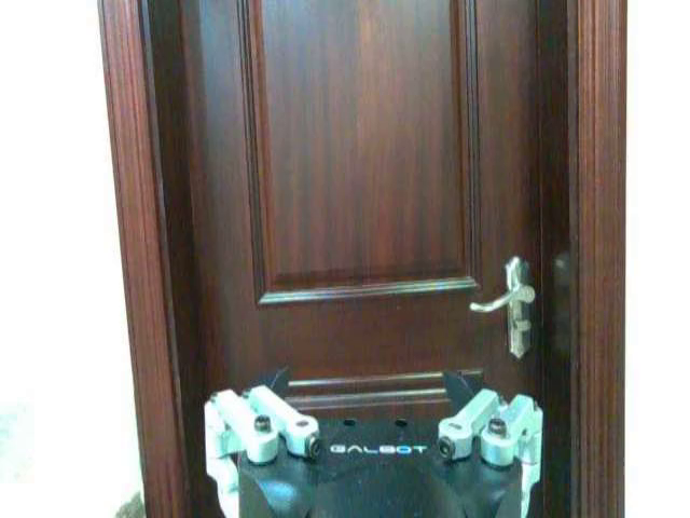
Which of point (138, 57) and point (230, 346) is the camera farther from?
Point (230, 346)
Along the viewing direction, how far away is point (47, 77)?
0.602 m
Looking at this photo, is point (525, 362) or point (657, 315) farther from where the picture was taken?
Point (525, 362)
distance from camera to point (653, 213)?
0.566 m
Give the depth of point (328, 370) relative to the camera.
0.697 m
Distance between point (230, 346) and point (525, 362) please
0.581 m
